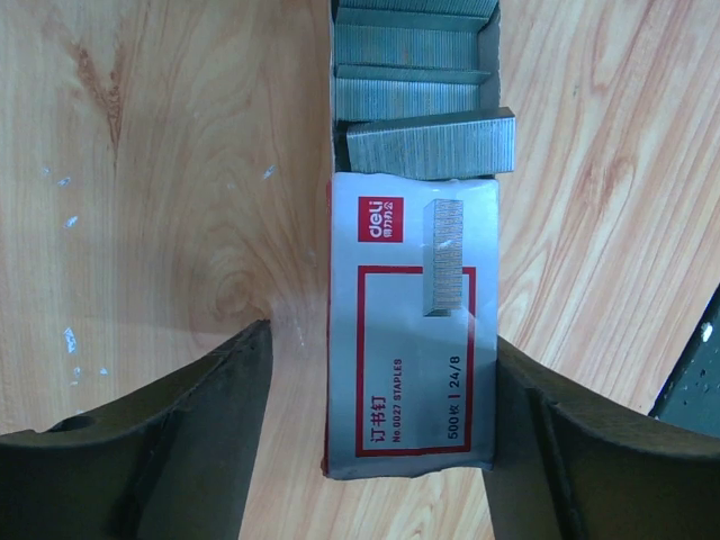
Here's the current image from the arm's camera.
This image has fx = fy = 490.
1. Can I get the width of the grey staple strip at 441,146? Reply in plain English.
0.5 inches wide.
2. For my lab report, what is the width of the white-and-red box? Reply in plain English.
Roughly 1.5 inches.
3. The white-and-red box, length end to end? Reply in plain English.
Somewhere around 2.6 inches.
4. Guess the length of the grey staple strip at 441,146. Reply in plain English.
Maybe 1.4 inches.
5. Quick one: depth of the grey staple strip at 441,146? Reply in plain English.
It's about 4.1 inches away.
